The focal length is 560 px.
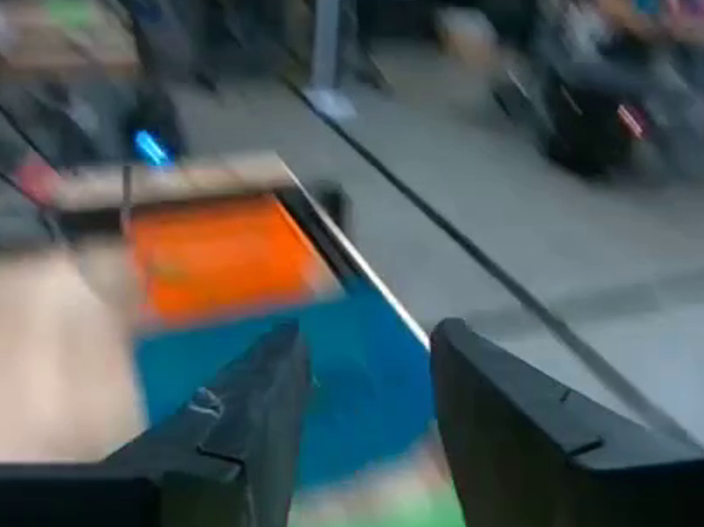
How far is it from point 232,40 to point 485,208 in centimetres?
231.0

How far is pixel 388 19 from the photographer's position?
4.699 meters

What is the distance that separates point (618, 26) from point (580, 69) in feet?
0.965

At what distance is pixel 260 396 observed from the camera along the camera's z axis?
72 mm

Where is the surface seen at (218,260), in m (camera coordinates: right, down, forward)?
(-0.137, -0.004, 0.570)

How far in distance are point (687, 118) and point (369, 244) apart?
197.1cm

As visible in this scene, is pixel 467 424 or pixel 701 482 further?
pixel 467 424

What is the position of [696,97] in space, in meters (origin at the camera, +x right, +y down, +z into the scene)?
(1.814, -0.878, 3.023)

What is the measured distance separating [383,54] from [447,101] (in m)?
1.147

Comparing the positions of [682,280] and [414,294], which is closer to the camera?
[414,294]

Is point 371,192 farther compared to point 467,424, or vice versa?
point 371,192

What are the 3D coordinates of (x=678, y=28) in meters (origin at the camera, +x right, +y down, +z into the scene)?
(1.682, -1.214, 2.936)

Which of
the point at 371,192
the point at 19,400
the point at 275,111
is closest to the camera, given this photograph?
the point at 19,400

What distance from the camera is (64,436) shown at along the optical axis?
377mm

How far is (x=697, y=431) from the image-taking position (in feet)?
5.256

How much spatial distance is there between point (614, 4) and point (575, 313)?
81.49 inches

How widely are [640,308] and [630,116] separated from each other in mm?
1285

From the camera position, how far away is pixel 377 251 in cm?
234.9

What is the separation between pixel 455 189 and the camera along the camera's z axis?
2978 millimetres

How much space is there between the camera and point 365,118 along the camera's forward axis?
400.1 cm

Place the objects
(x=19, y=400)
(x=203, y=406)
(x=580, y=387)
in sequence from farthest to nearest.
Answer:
1. (x=580, y=387)
2. (x=19, y=400)
3. (x=203, y=406)

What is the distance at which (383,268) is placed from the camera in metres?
2.227

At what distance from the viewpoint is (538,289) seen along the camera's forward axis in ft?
7.175
